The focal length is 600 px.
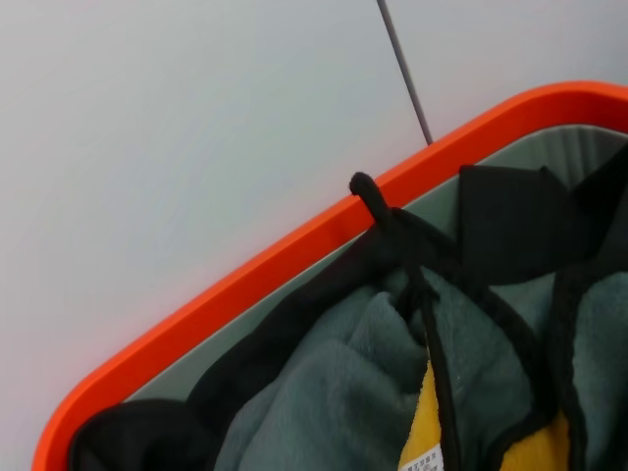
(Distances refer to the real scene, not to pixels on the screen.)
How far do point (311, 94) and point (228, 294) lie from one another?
0.110m

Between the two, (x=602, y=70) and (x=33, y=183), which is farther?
(x=602, y=70)

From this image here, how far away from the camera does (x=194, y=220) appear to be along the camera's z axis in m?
0.302

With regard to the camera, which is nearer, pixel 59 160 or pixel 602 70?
pixel 59 160

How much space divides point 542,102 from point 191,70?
18.3 cm

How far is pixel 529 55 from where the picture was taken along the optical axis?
0.334m

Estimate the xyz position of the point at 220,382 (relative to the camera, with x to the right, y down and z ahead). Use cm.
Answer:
(-4.6, 7.6, 31.6)

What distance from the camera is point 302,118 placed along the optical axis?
0.300m

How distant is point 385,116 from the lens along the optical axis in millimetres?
318

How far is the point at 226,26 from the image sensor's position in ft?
0.876

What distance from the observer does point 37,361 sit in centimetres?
30.3

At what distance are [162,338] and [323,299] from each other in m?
0.085

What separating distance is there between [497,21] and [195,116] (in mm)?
166

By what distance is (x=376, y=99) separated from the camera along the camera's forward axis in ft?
1.020

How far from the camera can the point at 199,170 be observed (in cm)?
29.2

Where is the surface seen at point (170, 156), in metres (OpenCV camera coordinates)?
(-0.065, -0.039, 0.283)

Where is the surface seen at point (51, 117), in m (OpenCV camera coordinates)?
(-0.109, -0.052, 0.257)

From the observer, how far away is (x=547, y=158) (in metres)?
0.334

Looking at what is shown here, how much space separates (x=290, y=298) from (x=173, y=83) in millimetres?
121

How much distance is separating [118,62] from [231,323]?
14.1 cm
